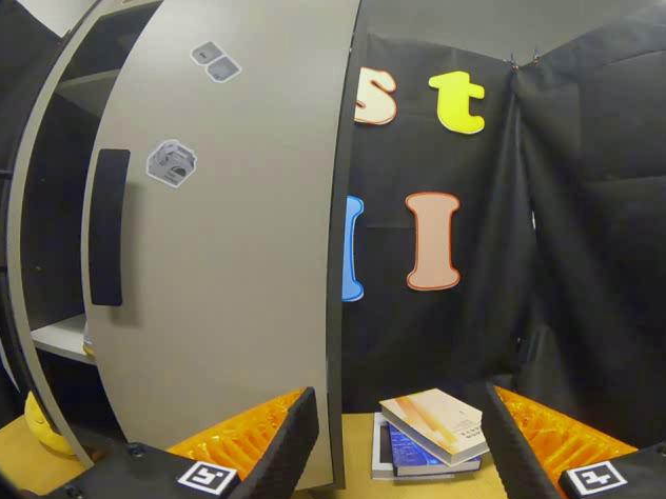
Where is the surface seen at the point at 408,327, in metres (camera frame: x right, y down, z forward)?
(0.203, 0.248, 0.890)

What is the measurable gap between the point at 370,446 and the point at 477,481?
0.839 ft

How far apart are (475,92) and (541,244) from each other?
1.982 ft

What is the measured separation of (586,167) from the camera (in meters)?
0.620

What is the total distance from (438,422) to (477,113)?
1.003 meters

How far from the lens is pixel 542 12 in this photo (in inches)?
30.79

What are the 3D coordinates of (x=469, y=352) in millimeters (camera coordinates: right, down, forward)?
(404, 360, 918)

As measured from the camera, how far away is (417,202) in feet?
2.897

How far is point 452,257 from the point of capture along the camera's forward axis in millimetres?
906

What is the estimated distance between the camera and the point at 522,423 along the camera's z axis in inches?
3.59

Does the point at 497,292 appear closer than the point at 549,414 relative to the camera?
No

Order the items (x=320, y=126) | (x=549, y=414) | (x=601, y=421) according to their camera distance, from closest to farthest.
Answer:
(x=549, y=414) < (x=320, y=126) < (x=601, y=421)

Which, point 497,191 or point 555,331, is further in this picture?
point 497,191

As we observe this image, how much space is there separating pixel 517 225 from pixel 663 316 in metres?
0.543

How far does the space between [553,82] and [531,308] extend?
80.2cm

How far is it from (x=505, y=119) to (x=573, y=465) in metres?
1.141

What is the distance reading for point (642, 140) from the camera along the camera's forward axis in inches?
17.38

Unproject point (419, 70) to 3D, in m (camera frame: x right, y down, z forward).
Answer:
(0.243, -0.648, 0.896)

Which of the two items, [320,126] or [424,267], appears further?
[424,267]

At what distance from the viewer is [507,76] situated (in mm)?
927

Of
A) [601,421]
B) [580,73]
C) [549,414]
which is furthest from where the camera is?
[580,73]

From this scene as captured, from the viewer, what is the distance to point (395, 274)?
0.880m

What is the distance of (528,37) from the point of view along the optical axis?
878mm
